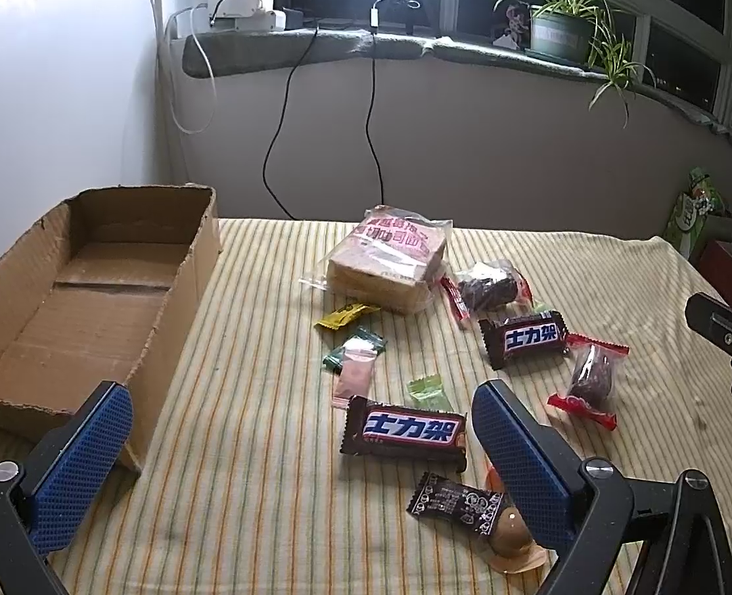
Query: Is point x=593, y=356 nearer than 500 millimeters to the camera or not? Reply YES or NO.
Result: YES
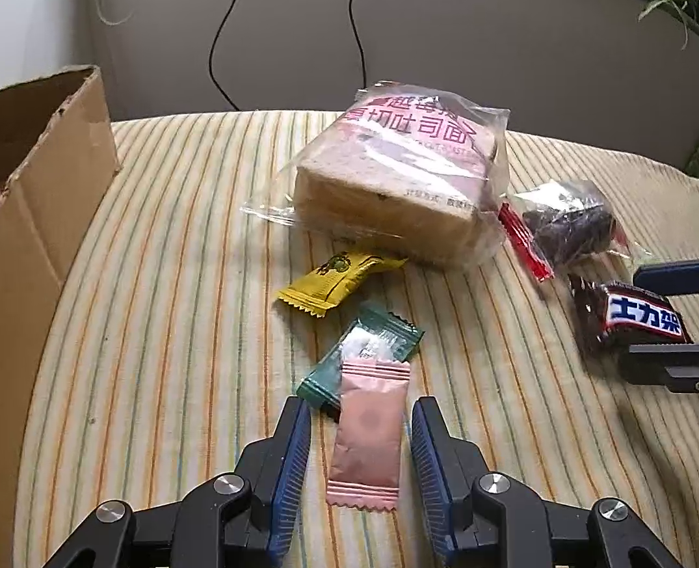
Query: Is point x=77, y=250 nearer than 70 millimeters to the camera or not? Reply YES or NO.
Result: NO
